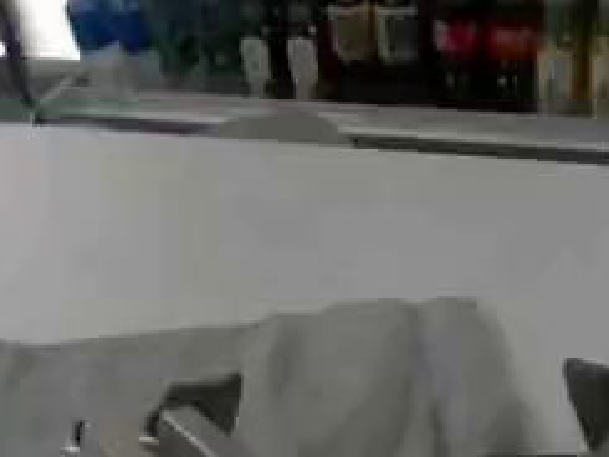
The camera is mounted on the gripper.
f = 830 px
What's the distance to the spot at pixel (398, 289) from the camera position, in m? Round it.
0.27
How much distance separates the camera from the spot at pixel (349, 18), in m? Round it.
1.12
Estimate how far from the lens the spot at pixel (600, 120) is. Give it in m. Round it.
1.06
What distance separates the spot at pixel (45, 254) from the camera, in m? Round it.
0.32
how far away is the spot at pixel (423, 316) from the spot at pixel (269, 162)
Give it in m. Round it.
0.12
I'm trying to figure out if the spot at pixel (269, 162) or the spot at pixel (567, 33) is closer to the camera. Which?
spot at pixel (269, 162)
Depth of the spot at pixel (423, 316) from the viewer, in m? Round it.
0.26
